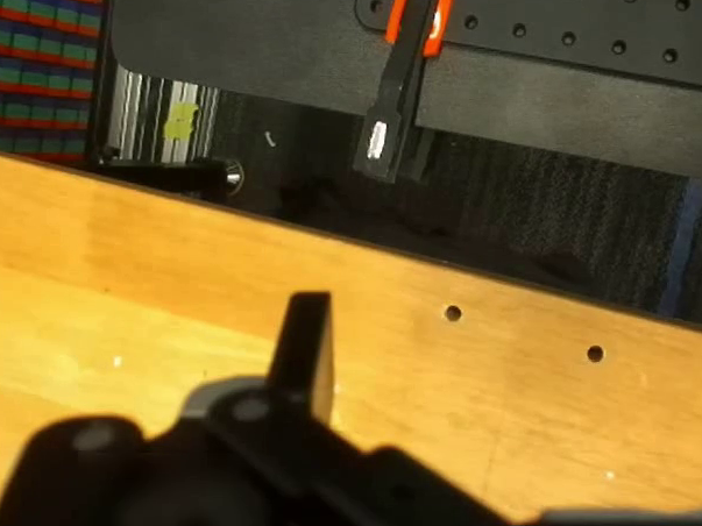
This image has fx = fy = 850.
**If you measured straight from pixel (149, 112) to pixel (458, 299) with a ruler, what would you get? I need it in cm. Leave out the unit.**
112.8

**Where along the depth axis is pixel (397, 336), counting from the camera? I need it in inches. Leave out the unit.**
19.2

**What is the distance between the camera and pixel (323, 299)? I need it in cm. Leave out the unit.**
15.2

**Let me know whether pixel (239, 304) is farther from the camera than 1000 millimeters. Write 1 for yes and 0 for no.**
0

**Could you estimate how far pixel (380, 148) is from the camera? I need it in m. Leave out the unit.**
0.465

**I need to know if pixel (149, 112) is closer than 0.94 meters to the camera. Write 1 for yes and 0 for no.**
0

